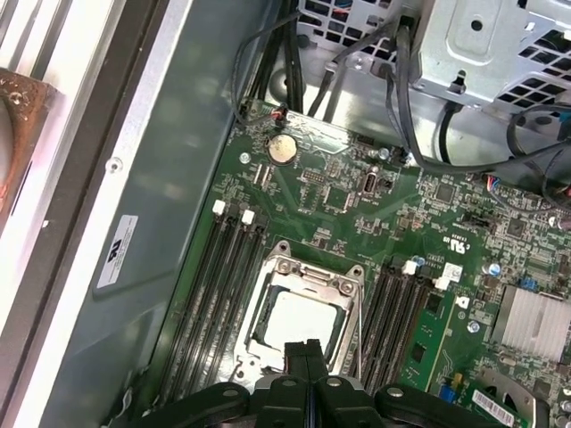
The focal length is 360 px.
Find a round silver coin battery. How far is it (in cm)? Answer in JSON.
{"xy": [283, 148], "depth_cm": 25.1}
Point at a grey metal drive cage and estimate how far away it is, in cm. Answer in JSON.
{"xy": [500, 45], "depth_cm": 17.9}
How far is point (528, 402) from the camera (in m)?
0.19
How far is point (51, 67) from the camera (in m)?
0.27
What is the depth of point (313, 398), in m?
0.11
